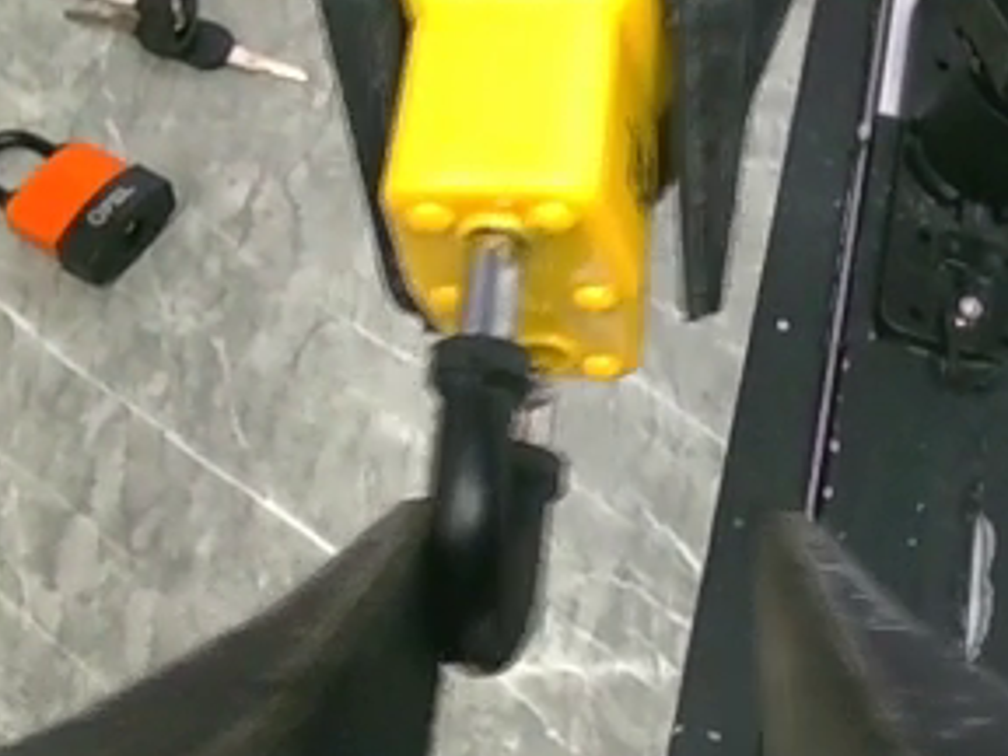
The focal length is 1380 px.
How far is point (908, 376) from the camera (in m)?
0.556
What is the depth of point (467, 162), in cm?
13.7
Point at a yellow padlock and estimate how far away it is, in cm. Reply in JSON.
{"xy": [530, 124], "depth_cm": 13.8}
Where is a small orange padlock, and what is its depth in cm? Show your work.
Location: (92, 208)
Edge pixels: (40, 245), (90, 145)
Size in pixels = √((90 − 40)² + (245 − 145)²) = 112 px
Real size ≈ 4.2 cm
Distance from the camera = focal length × real size / size in pixels = 1380 × 4.2 / 112 = 51.8 cm
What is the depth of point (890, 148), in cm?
61.2
